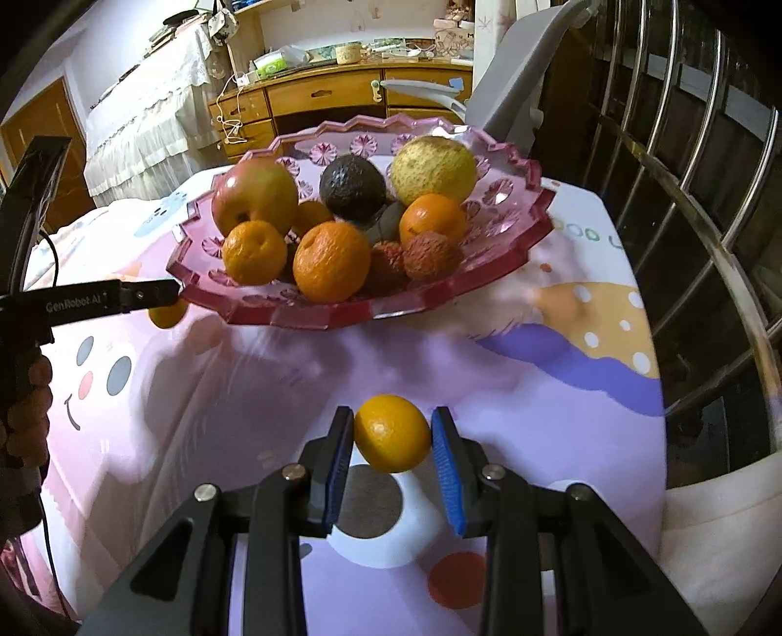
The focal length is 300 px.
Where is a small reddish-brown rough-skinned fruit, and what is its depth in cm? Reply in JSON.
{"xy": [430, 255], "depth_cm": 14.8}
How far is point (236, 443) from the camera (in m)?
0.154
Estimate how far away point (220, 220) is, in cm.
17.1
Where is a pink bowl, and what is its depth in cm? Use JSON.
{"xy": [506, 208], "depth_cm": 18.5}
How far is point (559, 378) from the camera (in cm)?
16.3
